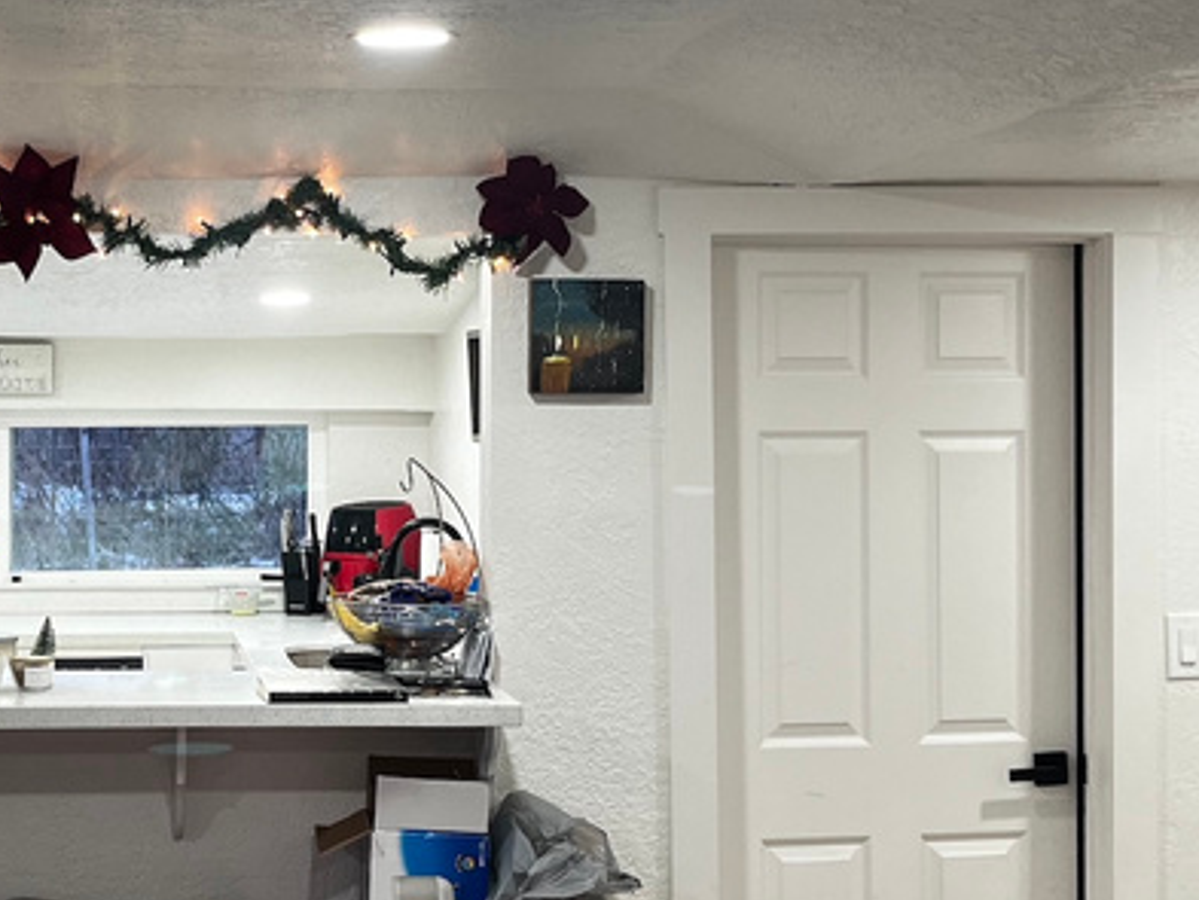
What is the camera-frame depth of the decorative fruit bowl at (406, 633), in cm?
428.9
